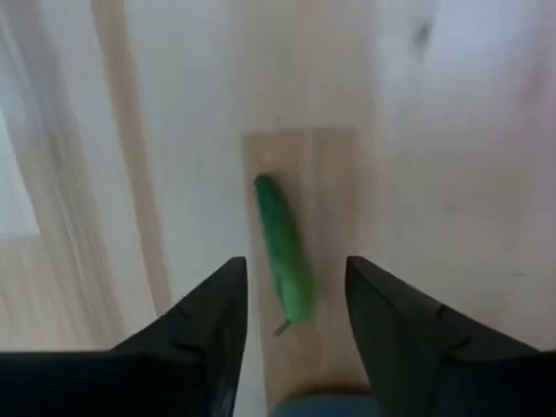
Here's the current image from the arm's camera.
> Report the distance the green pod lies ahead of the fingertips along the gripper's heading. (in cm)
2.2 cm forward.
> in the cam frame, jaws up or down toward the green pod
That's a move down.
